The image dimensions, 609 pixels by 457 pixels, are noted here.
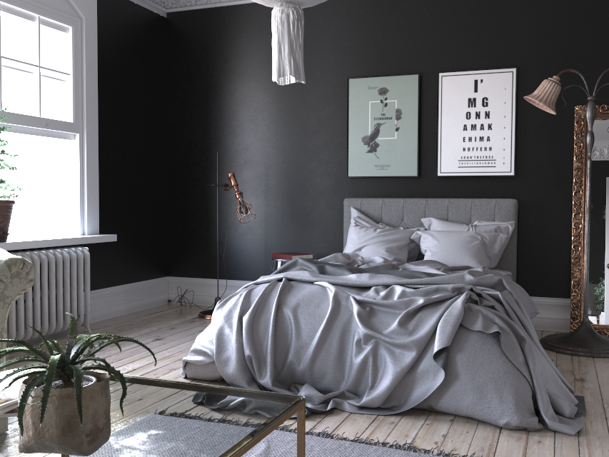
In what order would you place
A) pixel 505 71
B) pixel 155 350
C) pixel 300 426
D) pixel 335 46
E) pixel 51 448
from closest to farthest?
1. pixel 51 448
2. pixel 300 426
3. pixel 155 350
4. pixel 505 71
5. pixel 335 46

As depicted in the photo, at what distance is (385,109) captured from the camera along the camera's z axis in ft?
21.9

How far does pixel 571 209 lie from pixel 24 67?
5.20 m

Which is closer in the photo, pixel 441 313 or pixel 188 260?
pixel 441 313

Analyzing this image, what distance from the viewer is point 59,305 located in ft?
18.6

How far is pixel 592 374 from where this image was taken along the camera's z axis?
459cm

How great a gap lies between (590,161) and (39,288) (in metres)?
4.82

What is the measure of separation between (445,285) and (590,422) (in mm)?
1141

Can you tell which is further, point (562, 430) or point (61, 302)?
point (61, 302)

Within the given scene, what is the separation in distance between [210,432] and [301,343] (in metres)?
2.19

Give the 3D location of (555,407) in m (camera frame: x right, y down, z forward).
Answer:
(1.48, 1.05, 3.68)

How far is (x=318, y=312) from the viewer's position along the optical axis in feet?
13.7

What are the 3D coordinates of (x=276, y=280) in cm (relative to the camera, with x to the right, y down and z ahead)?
(-20, 38, 462)

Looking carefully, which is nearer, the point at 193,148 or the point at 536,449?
the point at 536,449

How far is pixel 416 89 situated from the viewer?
21.5 feet

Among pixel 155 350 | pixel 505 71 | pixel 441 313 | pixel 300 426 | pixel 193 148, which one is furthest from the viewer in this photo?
pixel 193 148

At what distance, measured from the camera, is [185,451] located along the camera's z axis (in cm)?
176

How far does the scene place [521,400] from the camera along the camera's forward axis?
11.5 ft

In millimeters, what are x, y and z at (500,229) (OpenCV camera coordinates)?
(1908, 10, 6095)

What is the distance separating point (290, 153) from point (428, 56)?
72.3 inches

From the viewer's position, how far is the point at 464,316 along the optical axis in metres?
3.86

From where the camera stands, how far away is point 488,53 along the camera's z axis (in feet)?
20.7

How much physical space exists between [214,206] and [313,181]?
4.26 ft
